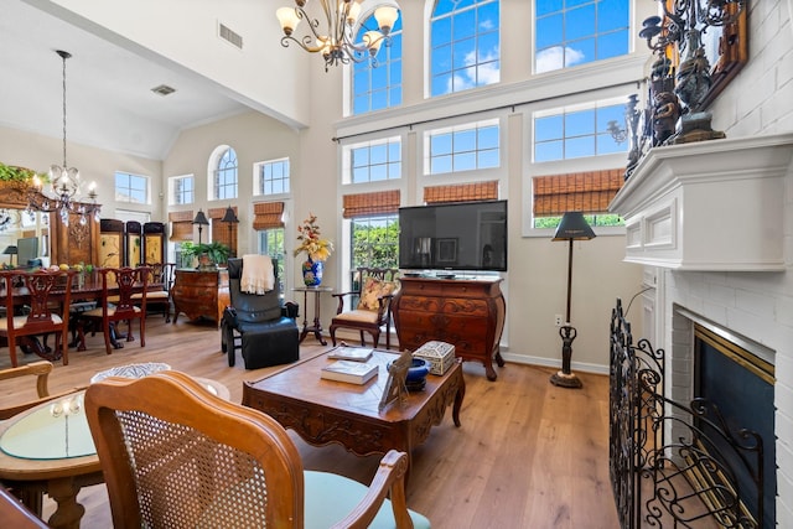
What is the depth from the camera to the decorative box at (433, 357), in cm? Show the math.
Edge pixels: (413, 357), (455, 357)
Real span across the line of sight ≈ 26.8 cm
Apparent span = 455 − 413 = 42 px
Focal length ≈ 340 px
Distance from the camera = focal length × real span ÷ apparent span = 340 × 26.8 ÷ 42 = 217.0 cm
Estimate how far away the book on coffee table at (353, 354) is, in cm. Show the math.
Edge pixels: (329, 352), (372, 356)
Real span across the line of sight ≈ 30.1 cm
Apparent span = √((372 − 329)² + (356 − 352)²) = 43 px
Distance from the camera = focal length × real span ÷ apparent span = 340 × 30.1 ÷ 43 = 238.0 cm
